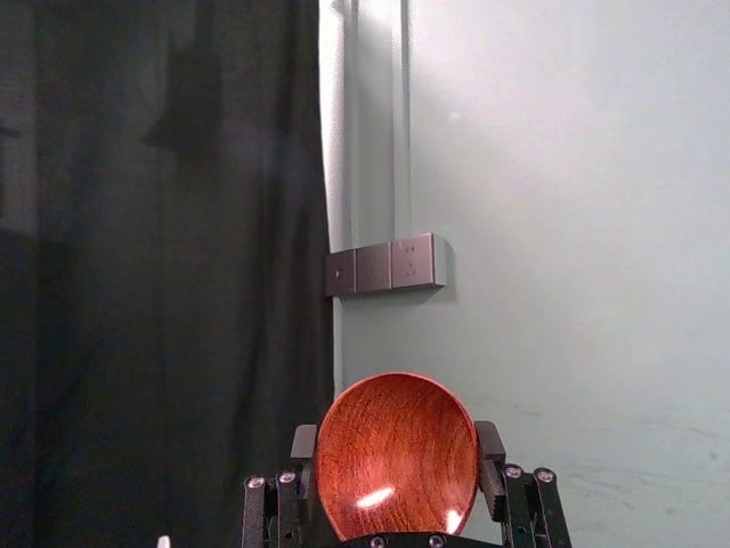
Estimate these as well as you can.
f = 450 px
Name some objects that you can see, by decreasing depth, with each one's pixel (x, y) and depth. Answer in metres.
- black curtain: [165, 344], 0.774 m
- gray wall socket: [418, 262], 0.757 m

